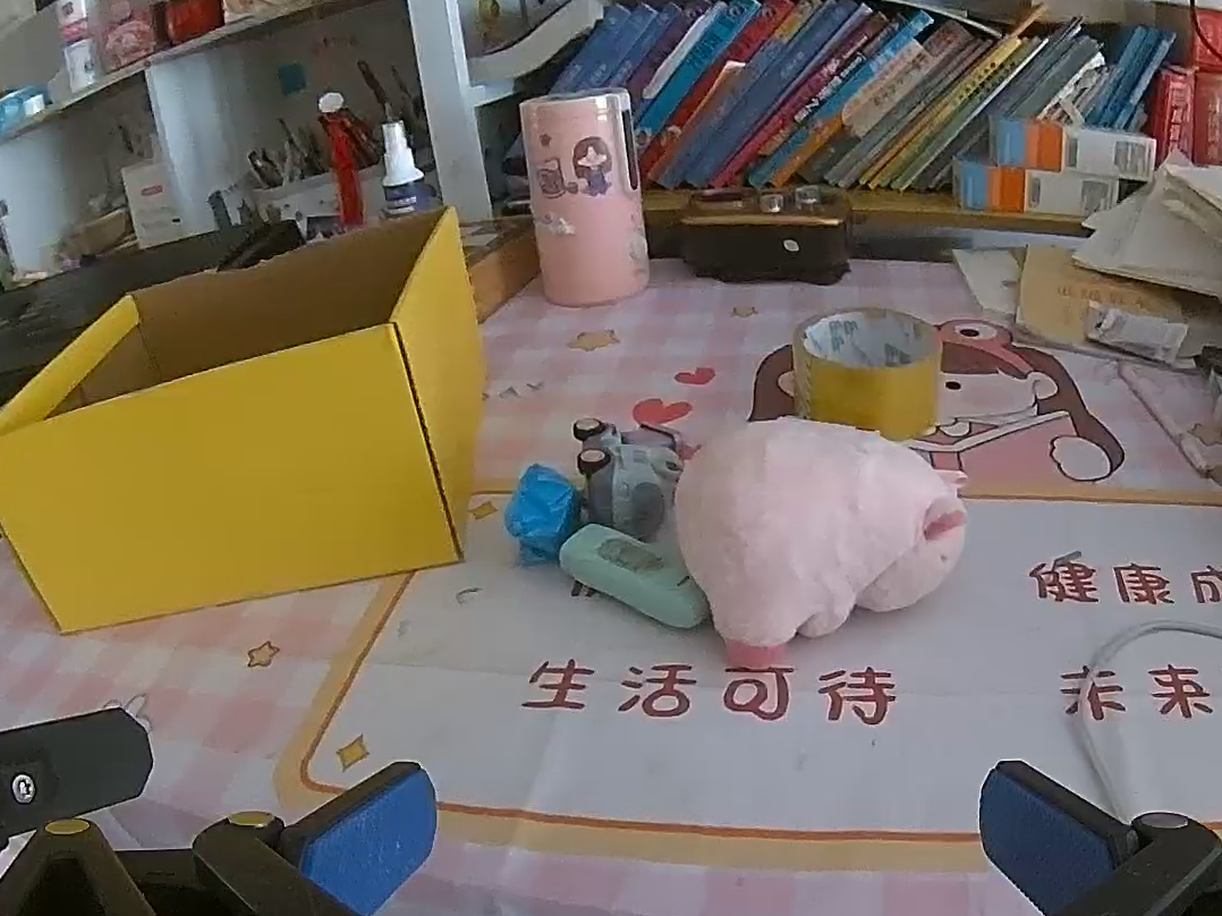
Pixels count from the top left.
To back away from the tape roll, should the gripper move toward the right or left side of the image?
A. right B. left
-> B. left
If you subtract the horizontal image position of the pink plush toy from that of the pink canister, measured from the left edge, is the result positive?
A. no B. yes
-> A. no
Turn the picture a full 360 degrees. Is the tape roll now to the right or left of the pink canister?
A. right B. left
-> A. right
